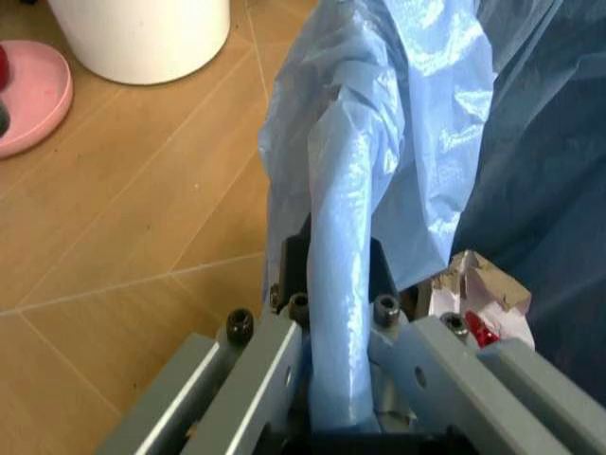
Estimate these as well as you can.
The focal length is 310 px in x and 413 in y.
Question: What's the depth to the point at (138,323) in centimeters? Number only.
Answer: 42.1

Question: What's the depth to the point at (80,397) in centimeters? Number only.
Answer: 37.8

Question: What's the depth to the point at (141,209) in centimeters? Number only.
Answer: 49.2

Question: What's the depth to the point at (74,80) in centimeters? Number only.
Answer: 58.7

